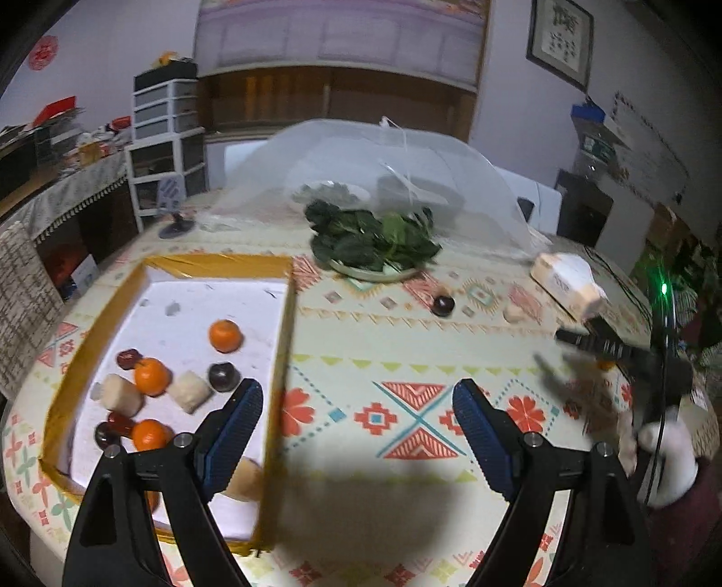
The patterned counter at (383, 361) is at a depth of 11.2 in.
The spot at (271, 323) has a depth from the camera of 11.9 in.
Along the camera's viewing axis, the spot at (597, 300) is 13.9 in out.
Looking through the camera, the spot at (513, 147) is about 48.2 in away.
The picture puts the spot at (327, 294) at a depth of 14.1 in.
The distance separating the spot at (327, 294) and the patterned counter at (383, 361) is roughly 4.8 in.
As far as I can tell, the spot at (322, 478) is 7.3 in from the camera.
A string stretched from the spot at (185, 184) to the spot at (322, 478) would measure 58.8 in.
